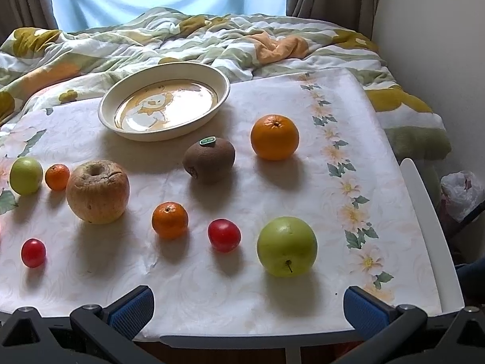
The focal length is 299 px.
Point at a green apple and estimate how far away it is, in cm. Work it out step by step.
Position in the image: (287, 246)
Edges: (287, 216), (287, 278)
Size in the image = 278 − 216 = 62 px
Actual size ≈ 5.2 cm
Distance from the camera = focal length × actual size ÷ size in the image = 299 × 5.2 ÷ 62 = 25.1 cm
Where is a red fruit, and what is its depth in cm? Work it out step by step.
Position in the image: (224, 235)
Edges: (219, 219), (230, 251)
Size in the image = √((230 − 219)² + (251 − 219)²) = 34 px
Actual size ≈ 3.2 cm
Distance from the camera = focal length × actual size ÷ size in the image = 299 × 3.2 ÷ 34 = 28.1 cm
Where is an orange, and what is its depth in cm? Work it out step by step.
Position in the image: (274, 137)
Edges: (250, 140), (298, 135)
Size in the image = √((298 − 250)² + (140 − 135)²) = 48 px
Actual size ≈ 5.7 cm
Distance from the camera = focal length × actual size ÷ size in the image = 299 × 5.7 ÷ 48 = 35.5 cm
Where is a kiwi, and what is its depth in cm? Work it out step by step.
Position in the image: (209, 160)
Edges: (191, 176), (227, 140)
Size in the image = √((227 − 191)² + (176 − 140)²) = 51 px
Actual size ≈ 5.6 cm
Distance from the camera = focal length × actual size ÷ size in the image = 299 × 5.6 ÷ 51 = 32.8 cm
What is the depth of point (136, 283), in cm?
26.3
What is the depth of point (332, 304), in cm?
25.2
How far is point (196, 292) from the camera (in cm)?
26.0
